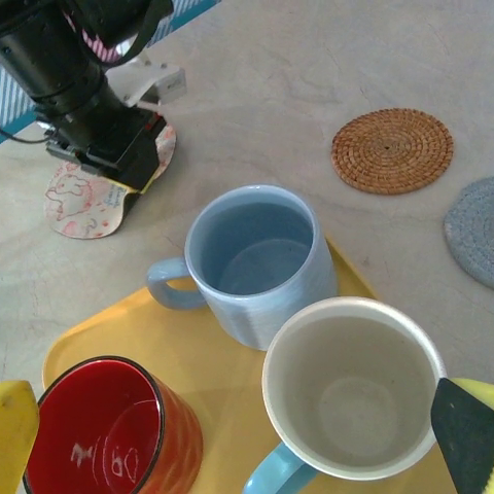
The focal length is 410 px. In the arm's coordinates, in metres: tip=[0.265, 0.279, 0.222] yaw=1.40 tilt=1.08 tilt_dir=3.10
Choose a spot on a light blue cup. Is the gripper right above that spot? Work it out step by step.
Light blue cup: pixel (257, 259)
Going straight down, the gripper lands at: (295, 462)
Gap right in the image ~ -0.025 m
Gap up in the image ~ 0.164 m
Image right, in the arm's axes = (cos(yaw), sin(yaw)) = (cos(1.40), sin(1.40)) = (0.170, 0.985)
Image up, in the arm's axes = (-sin(yaw), cos(yaw)) = (-0.985, 0.170)
Move = gap right * image right + gap up * image up = -0.025 * (0.170, 0.985) + 0.164 * (-0.985, 0.170) = (-0.166, 0.003) m
Target = tip + move = (0.265, 0.279) + (-0.166, 0.003) = (0.099, 0.282) m
Length of the move = sqrt((-0.166)**2 + 0.003**2) = 0.166 m
Lined up (within 0.02 m)? 0.166 >= 0.02, so no
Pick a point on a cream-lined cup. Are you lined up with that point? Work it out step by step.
Cream-lined cup: pixel (353, 371)
Going straight down, the gripper lands at: (295, 462)
Gap right in the image ~ 0.036 m
Gap up in the image ~ 0.061 m
Image right, in the arm's axes = (cos(yaw), sin(yaw)) = (cos(1.40), sin(1.40)) = (0.170, 0.985)
Image up, in the arm's axes = (-sin(yaw), cos(yaw)) = (-0.985, 0.170)
Move = gap right * image right + gap up * image up = 0.036 * (0.170, 0.985) + 0.061 * (-0.985, 0.170) = (-0.054, 0.046) m
Target = tip + move = (0.265, 0.279) + (-0.054, 0.046) = (0.211, 0.325) m
Length of the move = sqrt((-0.054)**2 + 0.046**2) = 0.071 m
Lined up (within 0.02 m)? 0.071 >= 0.02, so no
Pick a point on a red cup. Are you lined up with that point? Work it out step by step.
Red cup: pixel (117, 432)
Going straight down, the gripper lands at: (295, 462)
Gap right in the image ~ -0.138 m
Gap up in the image ~ 0.034 m
Image right, in the arm's axes = (cos(yaw), sin(yaw)) = (cos(1.40), sin(1.40)) = (0.170, 0.985)
Image up, in the arm's axes = (-sin(yaw), cos(yaw)) = (-0.985, 0.170)
Move = gap right * image right + gap up * image up = -0.138 * (0.170, 0.985) + 0.034 * (-0.985, 0.170) = (-0.057, -0.130) m
Target = tip + move = (0.265, 0.279) + (-0.057, -0.130) = (0.208, 0.149) m
Length of the move = sqrt((-0.057)**2 + (-0.130)**2) = 0.142 m
Lined up (within 0.02 m)? 0.142 >= 0.02, so no
